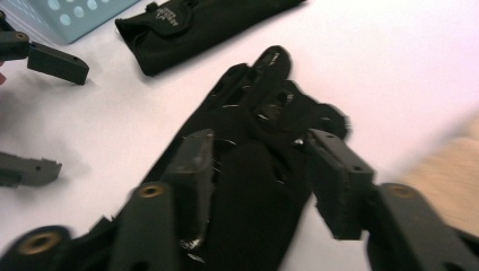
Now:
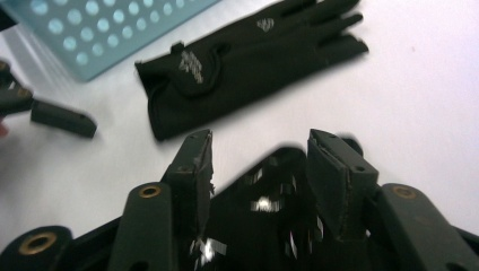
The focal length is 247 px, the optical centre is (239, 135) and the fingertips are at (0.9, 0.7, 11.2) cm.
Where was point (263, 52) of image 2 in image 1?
[225, 1]
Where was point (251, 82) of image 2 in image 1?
[218, 23]
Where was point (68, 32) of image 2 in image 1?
out of view
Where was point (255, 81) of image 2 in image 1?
[222, 22]
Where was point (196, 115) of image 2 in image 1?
[176, 51]
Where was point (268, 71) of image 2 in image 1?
[231, 14]
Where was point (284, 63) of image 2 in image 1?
[243, 8]
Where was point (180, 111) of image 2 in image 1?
[161, 49]
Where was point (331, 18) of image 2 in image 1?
out of view
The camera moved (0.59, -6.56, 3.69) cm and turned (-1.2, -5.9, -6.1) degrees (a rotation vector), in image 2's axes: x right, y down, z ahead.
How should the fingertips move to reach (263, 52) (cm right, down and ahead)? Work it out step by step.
Match in image 1: (225, 1)
Lens distortion: small
Without the rotation = (225, 1) rotated by (1.2, 5.9, 6.1) degrees = (265, -5)
Disparity in y = -5 - 52 = -57 px
Pixels from centre = -5 - 135 = -140 px
Depth = (focal length · move down - pixels from centre · move ahead) / disparity = (247 · (-6.56) - (-140) · 3.69) / (-57) = (-1620.32 - (-516.6)) / (-57) = -1103.72 / (-57) = 19.4 cm
Right of the camera = (x - centre x) · depth / focal length = (263 - 239) · 19.4 / 247 = 1.9 cm
Down from the camera = (y - centre y) · depth / focal length = (52 - 135) · 19.4 / 247 = -6.5 cm
Offset = (right, down, depth) - fingertips = (1.9, -6.5, 19.4) - (0.9, 0.7, 11.2) = (1.0, -7.2, 8.2) cm
Between the fingers? no
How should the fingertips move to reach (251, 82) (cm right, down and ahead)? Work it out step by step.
Match in image 1: (218, 23)
Lens distortion: small
Without the rotation = (218, 23) rotated by (1.2, 5.9, 6.1) degrees = (256, 17)
Disparity in y = 17 - 82 = -65 px
Pixels from centre = 17 - 135 = -118 px
Depth = (focal length · move down - pixels from centre · move ahead) / disparity = (247 · (-6.56) - (-118) · 3.69) / (-65) = (-1620.32 - (-435.42)) / (-65) = -1184.9 / (-65) = 18.2 cm
Right of the camera = (x - centre x) · depth / focal length = (251 - 239) · 18.2 / 247 = 0.9 cm
Down from the camera = (y - centre y) · depth / focal length = (82 - 135) · 18.2 / 247 = -3.9 cm
Offset = (right, down, depth) - fingertips = (0.9, -3.9, 18.2) - (0.9, 0.7, 11.2) = (0.0, -4.6, 7.0) cm
Between the fingers? no
